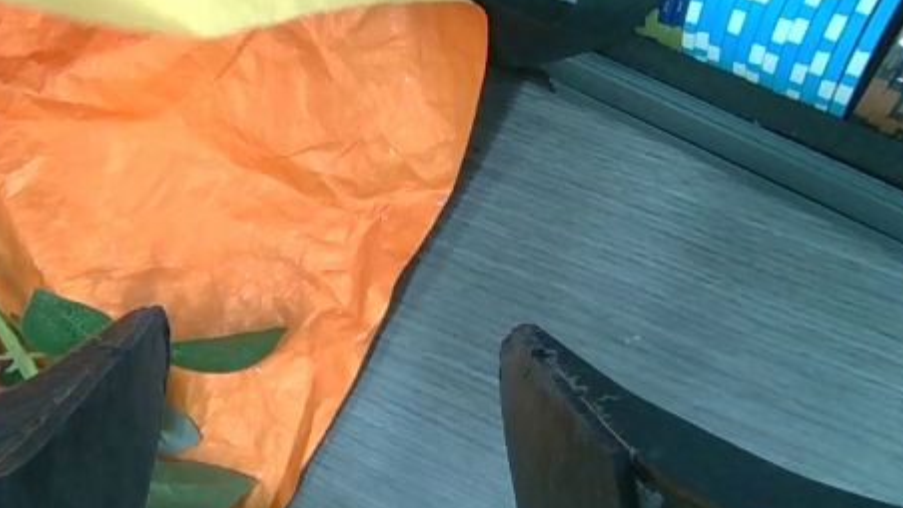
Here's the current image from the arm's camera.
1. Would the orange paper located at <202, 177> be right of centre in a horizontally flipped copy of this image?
yes
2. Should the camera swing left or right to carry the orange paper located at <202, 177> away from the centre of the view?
right
